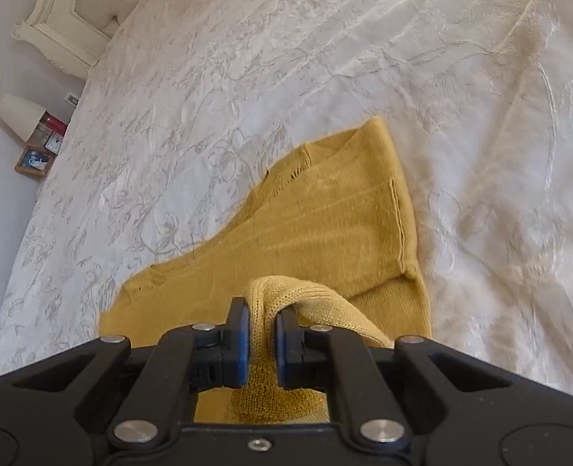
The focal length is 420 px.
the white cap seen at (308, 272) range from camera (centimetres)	no white cap in this image
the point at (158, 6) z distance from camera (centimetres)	124.0
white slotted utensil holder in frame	nope
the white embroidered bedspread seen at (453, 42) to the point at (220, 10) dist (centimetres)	71.6
